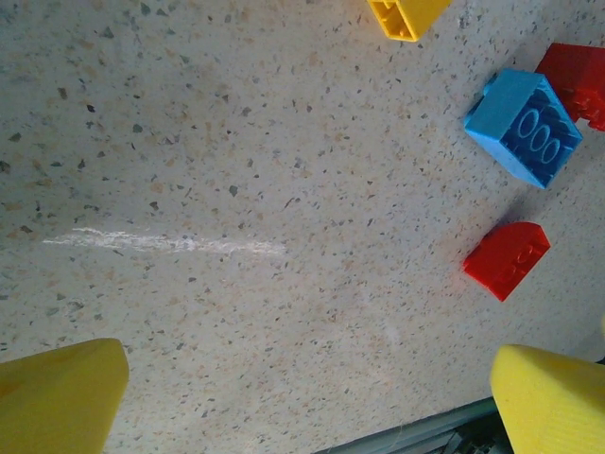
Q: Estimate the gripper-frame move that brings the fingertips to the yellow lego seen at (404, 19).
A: 31 mm to the right, then 79 mm up, then 70 mm forward
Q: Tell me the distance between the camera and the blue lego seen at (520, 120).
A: 160 mm
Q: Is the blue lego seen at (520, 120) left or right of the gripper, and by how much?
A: 93 mm to the right
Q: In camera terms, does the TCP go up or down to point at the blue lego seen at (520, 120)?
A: Up
